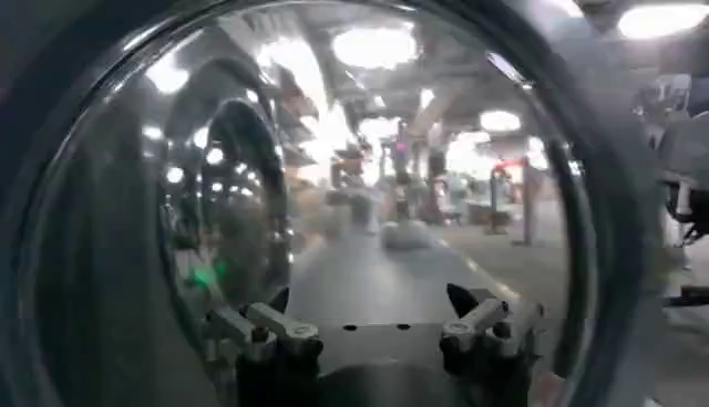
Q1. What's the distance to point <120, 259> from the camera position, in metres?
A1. The depth of point <120, 259> is 0.412 metres.

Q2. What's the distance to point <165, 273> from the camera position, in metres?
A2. The depth of point <165, 273> is 0.461 metres.

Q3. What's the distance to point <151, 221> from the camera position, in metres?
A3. The depth of point <151, 221> is 0.448 metres.

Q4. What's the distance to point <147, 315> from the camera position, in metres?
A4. The depth of point <147, 315> is 0.435 metres.

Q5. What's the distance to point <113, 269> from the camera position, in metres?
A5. The depth of point <113, 269> is 0.405 metres.

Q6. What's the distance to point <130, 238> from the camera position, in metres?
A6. The depth of point <130, 238> is 0.425 metres.

